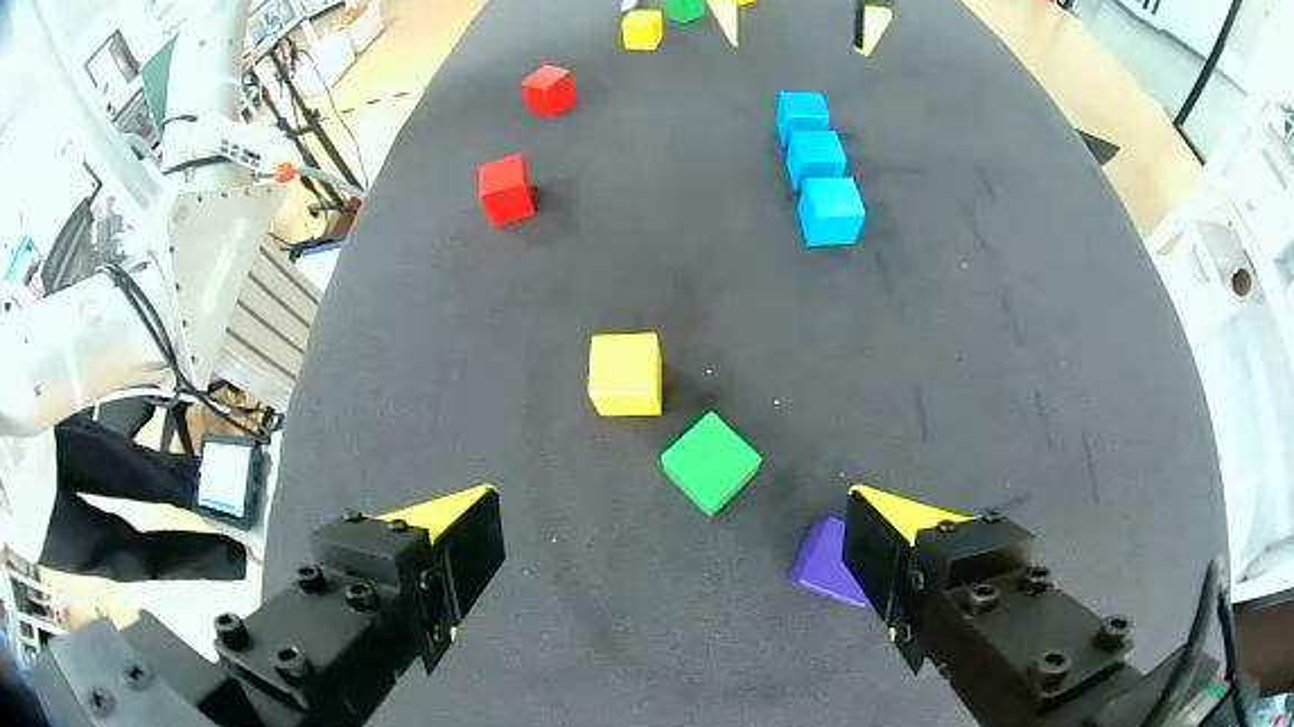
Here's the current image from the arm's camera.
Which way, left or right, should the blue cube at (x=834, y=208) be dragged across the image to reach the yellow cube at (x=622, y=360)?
left
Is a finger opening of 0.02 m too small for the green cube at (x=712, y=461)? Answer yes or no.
yes
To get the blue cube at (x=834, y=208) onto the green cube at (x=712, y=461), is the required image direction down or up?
down
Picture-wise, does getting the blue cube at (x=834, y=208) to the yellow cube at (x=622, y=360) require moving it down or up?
down
